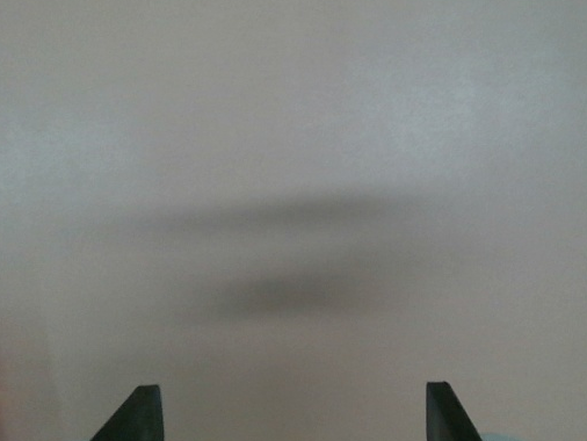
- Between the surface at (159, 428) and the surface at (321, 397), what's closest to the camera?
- the surface at (159, 428)
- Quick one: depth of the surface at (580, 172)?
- approximately 422 mm
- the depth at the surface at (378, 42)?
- approximately 441 mm
